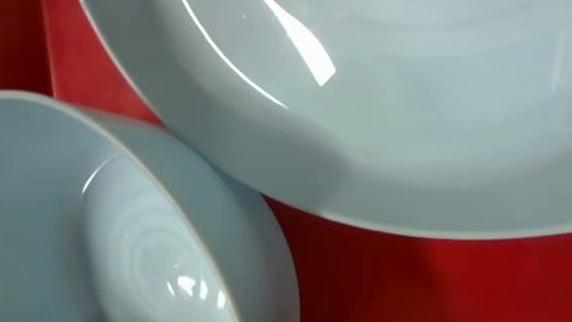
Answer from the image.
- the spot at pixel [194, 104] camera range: 11.7 cm
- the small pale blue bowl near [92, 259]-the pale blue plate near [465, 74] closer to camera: the pale blue plate
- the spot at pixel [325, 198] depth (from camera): 10.2 cm
